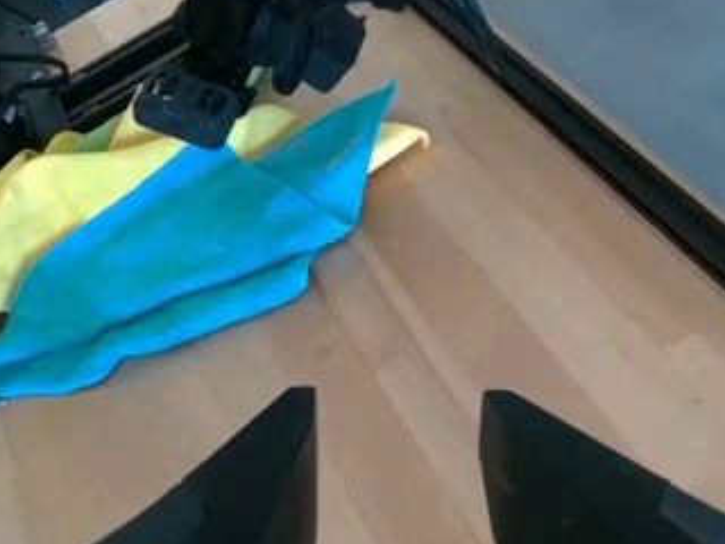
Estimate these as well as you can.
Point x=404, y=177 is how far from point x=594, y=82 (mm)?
1258 mm.
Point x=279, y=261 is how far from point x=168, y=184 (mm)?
113 mm.
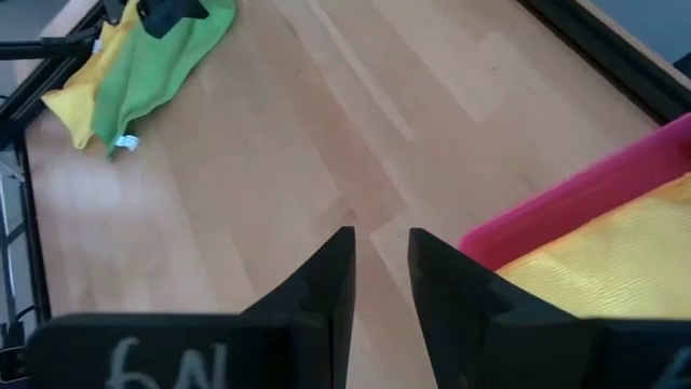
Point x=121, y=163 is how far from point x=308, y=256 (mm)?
347 mm.
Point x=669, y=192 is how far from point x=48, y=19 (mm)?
995 mm.
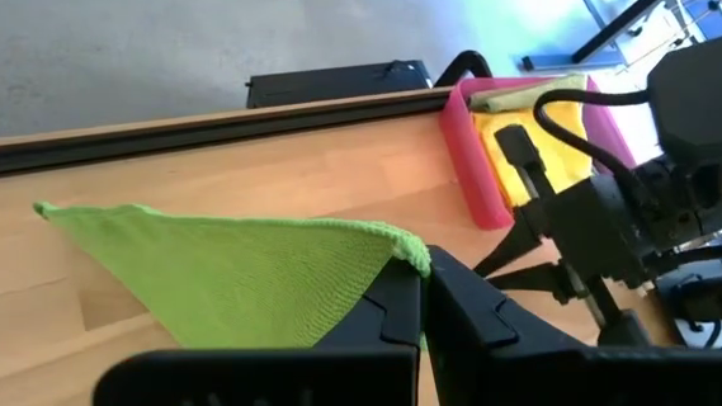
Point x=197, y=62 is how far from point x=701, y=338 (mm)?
1443 mm.
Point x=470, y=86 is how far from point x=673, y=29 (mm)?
3051 mm.
